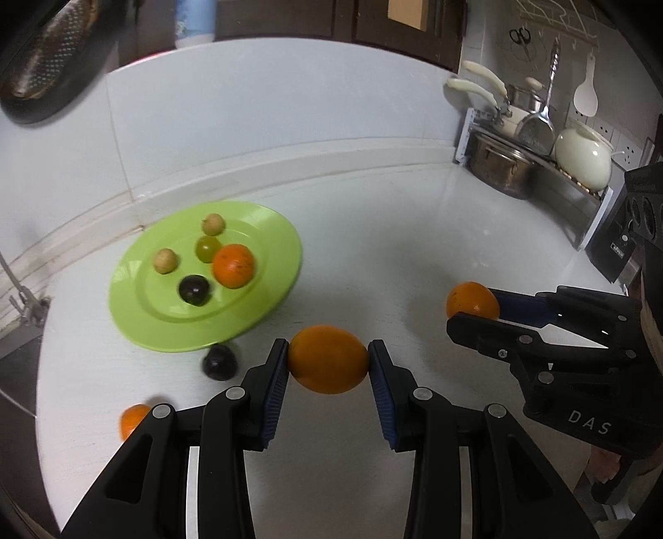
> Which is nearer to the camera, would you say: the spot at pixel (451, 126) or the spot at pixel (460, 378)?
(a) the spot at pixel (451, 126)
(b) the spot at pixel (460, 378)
(b) the spot at pixel (460, 378)
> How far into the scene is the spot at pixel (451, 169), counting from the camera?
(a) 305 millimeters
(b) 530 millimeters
(b) 530 millimeters
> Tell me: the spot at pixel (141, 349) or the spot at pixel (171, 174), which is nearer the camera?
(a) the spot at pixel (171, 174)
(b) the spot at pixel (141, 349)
(b) the spot at pixel (141, 349)
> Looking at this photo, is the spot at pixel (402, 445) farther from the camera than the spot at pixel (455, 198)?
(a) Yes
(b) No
(b) No
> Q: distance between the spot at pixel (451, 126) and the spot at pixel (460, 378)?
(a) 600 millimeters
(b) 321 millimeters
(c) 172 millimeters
(a) 600 millimeters
